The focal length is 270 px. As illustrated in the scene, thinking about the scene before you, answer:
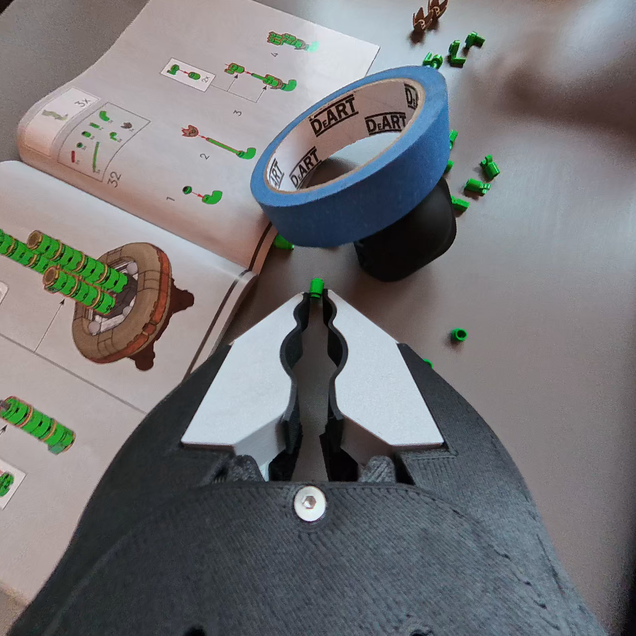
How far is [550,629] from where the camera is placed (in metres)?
0.04

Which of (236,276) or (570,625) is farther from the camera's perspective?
(236,276)

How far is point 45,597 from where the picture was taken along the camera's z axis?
1.69 inches

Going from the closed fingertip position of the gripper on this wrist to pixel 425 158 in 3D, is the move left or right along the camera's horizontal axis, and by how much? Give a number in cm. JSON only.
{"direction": "right", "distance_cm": 4.2}

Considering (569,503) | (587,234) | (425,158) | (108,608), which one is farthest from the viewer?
(587,234)

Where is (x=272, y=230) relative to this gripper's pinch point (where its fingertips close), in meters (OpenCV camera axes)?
(-0.027, -0.039, 0.008)

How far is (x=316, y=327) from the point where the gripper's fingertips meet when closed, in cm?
2.0

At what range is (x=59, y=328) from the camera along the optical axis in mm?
152

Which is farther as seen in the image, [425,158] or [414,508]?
[425,158]

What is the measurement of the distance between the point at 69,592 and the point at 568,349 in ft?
0.71

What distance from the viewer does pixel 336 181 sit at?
104 millimetres

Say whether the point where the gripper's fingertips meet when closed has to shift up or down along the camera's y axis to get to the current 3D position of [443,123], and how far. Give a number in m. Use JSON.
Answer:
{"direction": "up", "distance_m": 0.061}

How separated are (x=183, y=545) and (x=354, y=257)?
0.15 meters

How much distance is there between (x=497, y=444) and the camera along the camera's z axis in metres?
0.06

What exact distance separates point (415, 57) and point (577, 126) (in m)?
0.12

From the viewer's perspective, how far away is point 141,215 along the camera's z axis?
0.549 ft

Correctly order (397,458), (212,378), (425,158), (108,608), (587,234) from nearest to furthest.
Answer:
(108,608)
(397,458)
(212,378)
(425,158)
(587,234)

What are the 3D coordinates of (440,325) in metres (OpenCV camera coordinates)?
(0.072, 0.004, 0.156)

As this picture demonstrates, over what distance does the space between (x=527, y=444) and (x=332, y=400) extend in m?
0.14

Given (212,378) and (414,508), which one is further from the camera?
(212,378)

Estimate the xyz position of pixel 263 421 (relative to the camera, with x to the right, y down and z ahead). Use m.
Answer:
(-0.014, 0.027, 0.069)

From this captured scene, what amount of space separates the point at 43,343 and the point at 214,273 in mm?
104

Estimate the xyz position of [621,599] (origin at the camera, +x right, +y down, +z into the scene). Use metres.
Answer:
(0.147, 0.137, 0.129)

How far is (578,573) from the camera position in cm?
13.2

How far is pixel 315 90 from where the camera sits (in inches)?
7.41

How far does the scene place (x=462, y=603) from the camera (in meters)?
0.04
